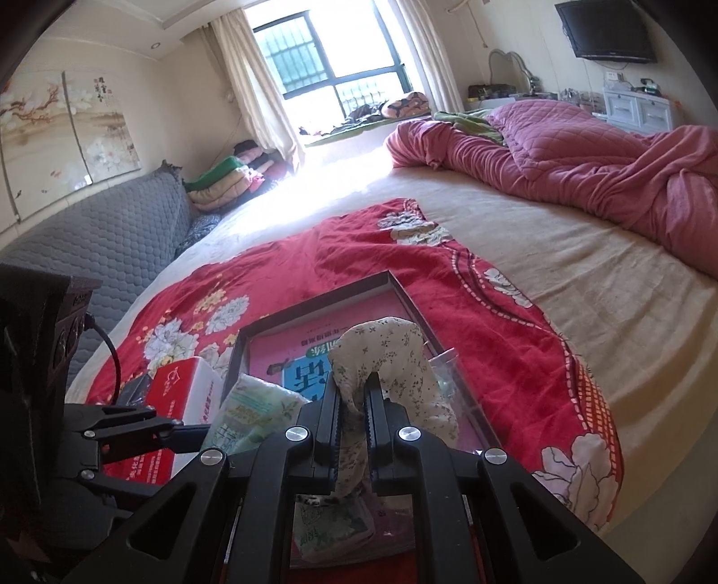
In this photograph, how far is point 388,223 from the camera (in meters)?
0.570

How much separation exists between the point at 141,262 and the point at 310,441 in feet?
4.661

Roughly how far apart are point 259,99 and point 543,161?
260.5 cm

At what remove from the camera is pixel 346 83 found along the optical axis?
2.660 m

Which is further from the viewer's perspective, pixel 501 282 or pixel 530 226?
pixel 530 226

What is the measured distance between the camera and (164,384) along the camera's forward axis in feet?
0.744

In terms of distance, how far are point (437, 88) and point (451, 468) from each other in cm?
313.8

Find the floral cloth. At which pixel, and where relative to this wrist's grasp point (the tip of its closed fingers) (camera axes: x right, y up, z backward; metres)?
(381,360), offset (0.011, 0.015, 0.015)

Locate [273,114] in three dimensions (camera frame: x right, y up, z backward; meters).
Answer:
(-0.763, 1.836, -2.088)

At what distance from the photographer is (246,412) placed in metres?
0.140

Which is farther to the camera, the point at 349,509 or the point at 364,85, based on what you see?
the point at 364,85

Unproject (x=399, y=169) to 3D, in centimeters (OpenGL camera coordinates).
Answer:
(18.5, 55.8, -101.0)

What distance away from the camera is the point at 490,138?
67.1 cm

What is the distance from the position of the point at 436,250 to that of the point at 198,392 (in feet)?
1.139

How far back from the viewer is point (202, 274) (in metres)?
0.688

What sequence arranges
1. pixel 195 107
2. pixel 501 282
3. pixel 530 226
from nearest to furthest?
1. pixel 501 282
2. pixel 530 226
3. pixel 195 107

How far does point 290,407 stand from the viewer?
138 millimetres

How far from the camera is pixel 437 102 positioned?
2.177 meters
